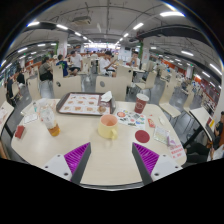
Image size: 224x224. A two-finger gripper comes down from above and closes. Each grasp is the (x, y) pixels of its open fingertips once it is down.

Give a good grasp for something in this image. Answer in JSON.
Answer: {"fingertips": [[167, 144], [175, 146]]}

